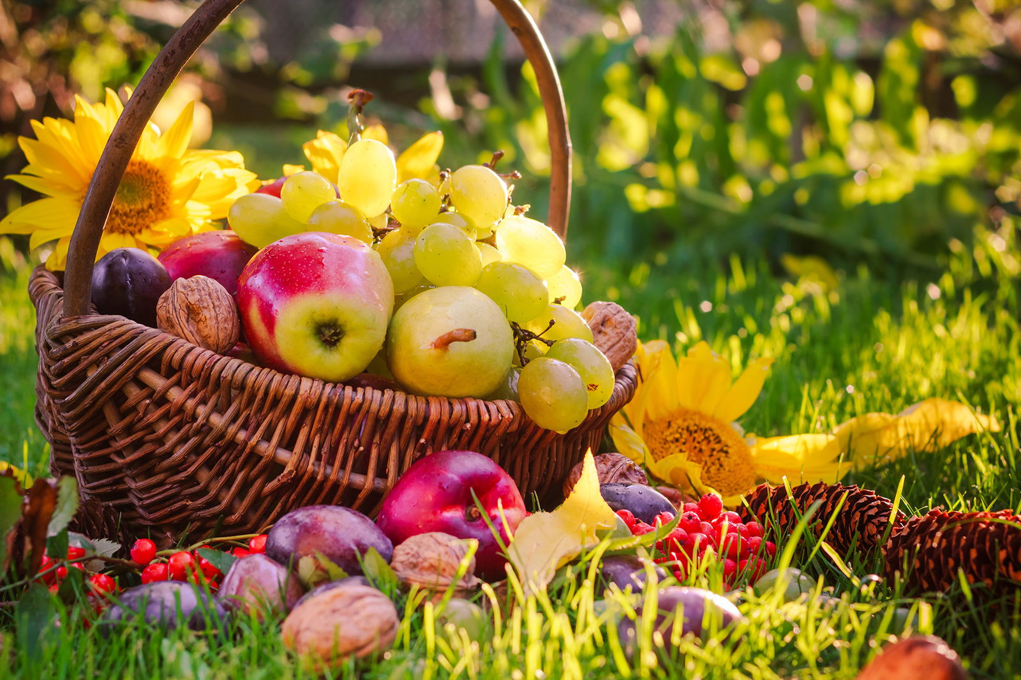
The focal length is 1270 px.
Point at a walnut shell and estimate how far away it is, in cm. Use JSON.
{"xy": [340, 626], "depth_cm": 44.7}
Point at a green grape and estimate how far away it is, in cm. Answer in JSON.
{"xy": [367, 177], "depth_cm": 59.3}
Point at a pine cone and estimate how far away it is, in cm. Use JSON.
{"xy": [847, 525], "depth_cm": 54.8}
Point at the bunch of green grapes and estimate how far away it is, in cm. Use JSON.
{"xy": [455, 255], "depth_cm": 56.5}
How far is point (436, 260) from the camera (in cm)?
56.5
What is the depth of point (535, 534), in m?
0.505
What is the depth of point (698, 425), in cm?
67.3
